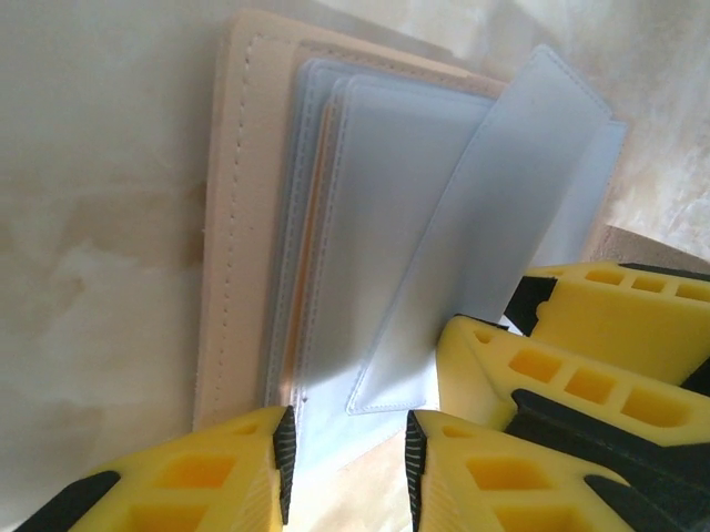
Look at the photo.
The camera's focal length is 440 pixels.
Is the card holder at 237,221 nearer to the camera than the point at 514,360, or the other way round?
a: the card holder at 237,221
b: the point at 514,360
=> a
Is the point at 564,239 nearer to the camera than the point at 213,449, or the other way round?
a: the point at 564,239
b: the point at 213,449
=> b
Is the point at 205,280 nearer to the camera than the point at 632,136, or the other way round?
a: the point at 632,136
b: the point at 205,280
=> b
